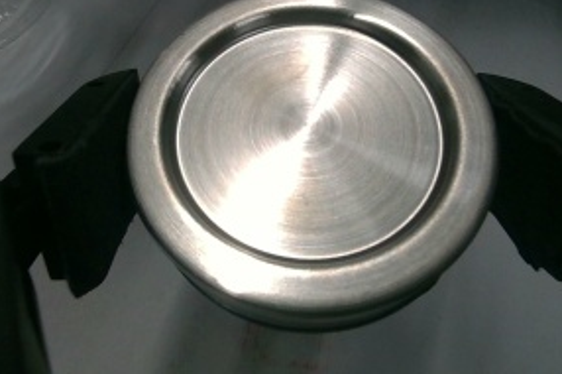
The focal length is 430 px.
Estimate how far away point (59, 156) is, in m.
0.070
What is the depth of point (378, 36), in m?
0.092
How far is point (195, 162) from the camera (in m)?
0.082
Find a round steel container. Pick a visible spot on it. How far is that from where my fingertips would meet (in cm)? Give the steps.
Where the fingertips would meet: at (298, 119), depth ≈ 10.8 cm
Round steel container: at (311, 152), depth ≈ 8.3 cm
Forward = object depth − fingertip depth = 8.3 − 10.8 = -2.5 cm
Right of the fingertips ≈ 0.2 cm
Down from the fingertips ≈ 0.7 cm
Distance = √(forward² + right² + down²) = √((-2.5)² + 0.2² + 0.7²) = 2.6 cm
